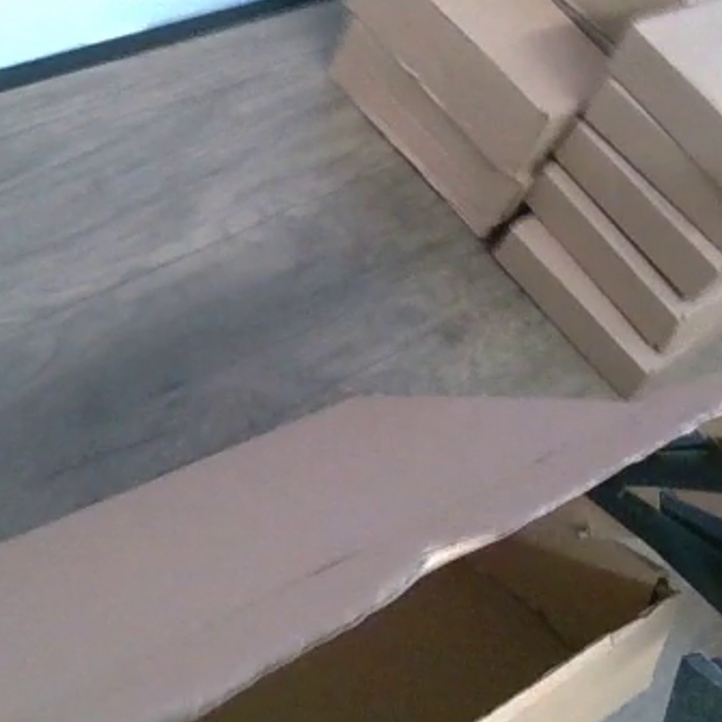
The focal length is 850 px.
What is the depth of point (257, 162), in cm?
58.1
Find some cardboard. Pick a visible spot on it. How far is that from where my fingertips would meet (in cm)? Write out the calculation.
Where the fingertips would meet: pixel (289, 711), depth ≈ 9.5 cm
Cardboard: pixel (393, 100), depth ≈ 60.7 cm
Ahead = object depth − fingertip depth = 60.7 − 9.5 = 51.2 cm
Right of the fingertips ≈ 7.8 cm
Down from the fingertips ≈ -25.4 cm
Total distance = √(ahead² + right² + down²) = √(51.2² + 7.8² + (-25.4)²) = 57.7 cm
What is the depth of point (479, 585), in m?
0.411
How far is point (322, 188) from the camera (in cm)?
58.4
